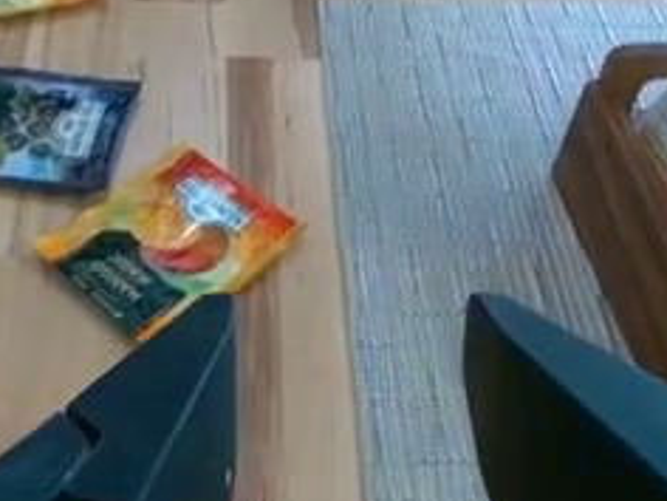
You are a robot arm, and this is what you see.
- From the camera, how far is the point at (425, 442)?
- About 29.2 centimeters.
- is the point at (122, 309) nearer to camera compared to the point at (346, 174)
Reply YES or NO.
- YES
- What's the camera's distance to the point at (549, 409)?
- About 8.5 centimeters from the camera.
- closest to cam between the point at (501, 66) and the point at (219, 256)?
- It's the point at (219, 256).
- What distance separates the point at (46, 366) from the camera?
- Its depth is about 29.2 centimeters.
